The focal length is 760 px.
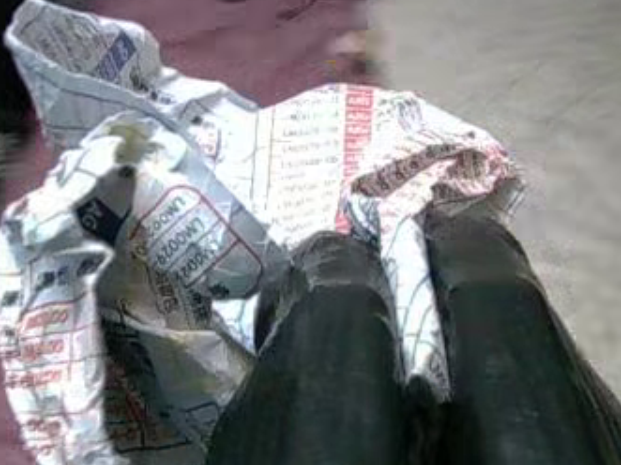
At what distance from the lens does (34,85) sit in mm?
114

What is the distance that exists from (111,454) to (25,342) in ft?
0.06

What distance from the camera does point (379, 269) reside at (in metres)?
0.08

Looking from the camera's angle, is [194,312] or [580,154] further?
[580,154]

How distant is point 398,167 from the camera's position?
0.10m

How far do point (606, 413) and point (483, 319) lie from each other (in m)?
0.01

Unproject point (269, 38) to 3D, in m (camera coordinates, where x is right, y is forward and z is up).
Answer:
(-0.057, 1.068, 0.273)

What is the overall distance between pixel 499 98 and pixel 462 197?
872 millimetres

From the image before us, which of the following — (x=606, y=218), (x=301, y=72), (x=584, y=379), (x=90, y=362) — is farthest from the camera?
(x=301, y=72)

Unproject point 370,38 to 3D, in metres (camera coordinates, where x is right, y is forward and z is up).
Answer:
(0.090, 1.132, 0.290)

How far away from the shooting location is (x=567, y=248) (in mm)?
680

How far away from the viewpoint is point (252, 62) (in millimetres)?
1007

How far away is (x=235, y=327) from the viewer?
0.10 m

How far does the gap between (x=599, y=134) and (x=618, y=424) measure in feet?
2.76

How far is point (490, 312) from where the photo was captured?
0.07 m

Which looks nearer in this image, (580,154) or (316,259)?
(316,259)

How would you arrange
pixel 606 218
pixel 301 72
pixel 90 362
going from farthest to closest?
pixel 301 72 > pixel 606 218 > pixel 90 362

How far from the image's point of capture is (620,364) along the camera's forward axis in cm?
56.1

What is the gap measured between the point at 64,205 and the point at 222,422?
0.134 ft

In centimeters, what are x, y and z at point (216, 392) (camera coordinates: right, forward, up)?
(-1.2, 9.7, -2.0)

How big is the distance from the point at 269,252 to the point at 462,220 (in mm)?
25

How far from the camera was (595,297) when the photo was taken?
2.052ft

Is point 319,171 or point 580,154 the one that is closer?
point 319,171
